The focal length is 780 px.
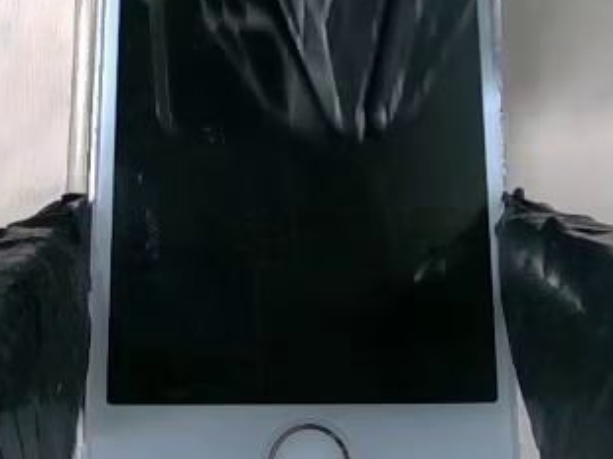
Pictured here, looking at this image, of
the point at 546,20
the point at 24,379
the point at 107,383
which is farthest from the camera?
the point at 546,20

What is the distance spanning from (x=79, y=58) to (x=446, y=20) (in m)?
0.052

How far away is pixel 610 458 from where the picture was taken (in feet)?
0.255

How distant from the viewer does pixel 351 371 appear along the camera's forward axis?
101 mm

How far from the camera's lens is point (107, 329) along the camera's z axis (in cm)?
9.7

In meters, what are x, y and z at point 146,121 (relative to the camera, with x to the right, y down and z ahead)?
(-0.021, -0.014, 0.101)

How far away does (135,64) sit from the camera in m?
0.101

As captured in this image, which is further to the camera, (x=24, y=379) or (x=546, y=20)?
(x=546, y=20)

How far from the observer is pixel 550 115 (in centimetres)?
12.1

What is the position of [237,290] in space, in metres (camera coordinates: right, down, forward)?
(-0.009, 0.008, 0.099)

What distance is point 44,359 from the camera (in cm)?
7.6

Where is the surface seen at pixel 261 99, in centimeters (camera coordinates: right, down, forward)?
(-0.6, -1.7, 10.2)

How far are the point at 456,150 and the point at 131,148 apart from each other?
0.141ft

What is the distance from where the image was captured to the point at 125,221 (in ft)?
0.324

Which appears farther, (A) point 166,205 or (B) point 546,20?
(B) point 546,20

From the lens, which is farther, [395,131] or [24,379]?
[395,131]

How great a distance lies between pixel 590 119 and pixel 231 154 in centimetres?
5.8

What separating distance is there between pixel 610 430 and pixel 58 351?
5.5 cm

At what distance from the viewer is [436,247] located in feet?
0.341

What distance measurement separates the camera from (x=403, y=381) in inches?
3.99

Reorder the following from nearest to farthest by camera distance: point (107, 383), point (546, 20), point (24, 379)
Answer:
1. point (24, 379)
2. point (107, 383)
3. point (546, 20)

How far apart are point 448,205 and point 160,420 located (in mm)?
46

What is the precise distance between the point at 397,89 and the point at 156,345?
43 mm
